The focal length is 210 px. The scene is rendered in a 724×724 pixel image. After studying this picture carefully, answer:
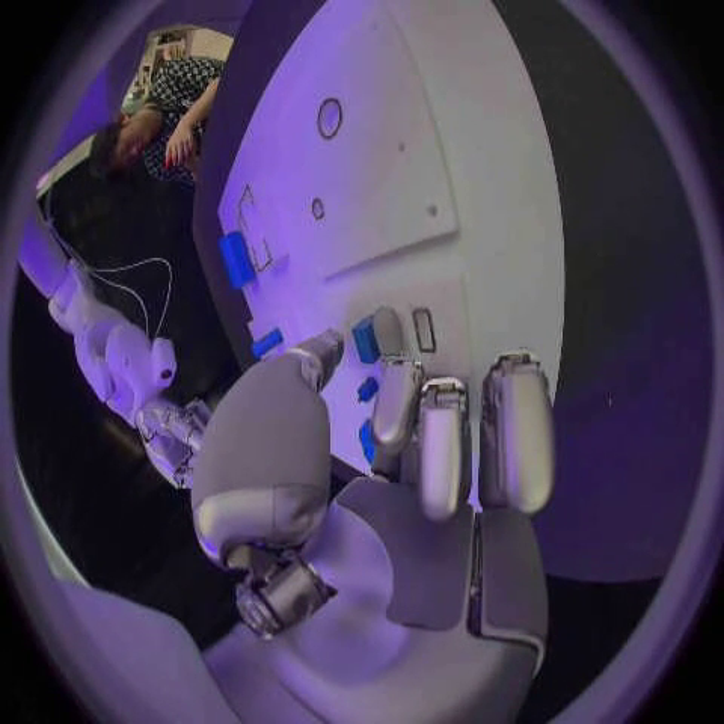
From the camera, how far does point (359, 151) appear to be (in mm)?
90

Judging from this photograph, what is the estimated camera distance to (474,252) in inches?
3.33

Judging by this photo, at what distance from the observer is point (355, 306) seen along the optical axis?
0.146 metres

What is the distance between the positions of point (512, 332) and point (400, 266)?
0.069 m

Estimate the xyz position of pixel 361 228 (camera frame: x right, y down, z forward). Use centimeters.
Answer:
(-0.1, -6.3, 11.2)

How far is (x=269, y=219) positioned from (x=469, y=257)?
0.544 feet

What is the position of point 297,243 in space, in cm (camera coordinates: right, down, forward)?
(-5.6, -7.9, 15.6)

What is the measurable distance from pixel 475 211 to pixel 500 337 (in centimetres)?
5.2

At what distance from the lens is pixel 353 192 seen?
4.07 inches

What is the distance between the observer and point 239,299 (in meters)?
0.327

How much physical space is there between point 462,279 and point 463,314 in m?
0.015

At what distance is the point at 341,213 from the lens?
0.115 meters

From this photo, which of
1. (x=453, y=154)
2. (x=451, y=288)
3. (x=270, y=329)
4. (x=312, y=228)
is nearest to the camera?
(x=453, y=154)

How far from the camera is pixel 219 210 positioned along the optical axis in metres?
0.240

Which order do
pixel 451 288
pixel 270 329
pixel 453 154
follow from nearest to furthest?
1. pixel 453 154
2. pixel 451 288
3. pixel 270 329

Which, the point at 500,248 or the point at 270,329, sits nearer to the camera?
the point at 500,248

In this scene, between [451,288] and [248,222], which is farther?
[248,222]

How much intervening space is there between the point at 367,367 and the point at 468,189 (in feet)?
0.421

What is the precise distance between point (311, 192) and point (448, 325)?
117mm

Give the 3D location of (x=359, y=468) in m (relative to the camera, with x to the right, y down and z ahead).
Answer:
(-0.005, 0.127, 0.279)

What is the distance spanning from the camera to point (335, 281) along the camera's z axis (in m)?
0.150

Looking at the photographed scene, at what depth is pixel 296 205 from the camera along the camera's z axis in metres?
0.137

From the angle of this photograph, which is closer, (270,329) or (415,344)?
(415,344)
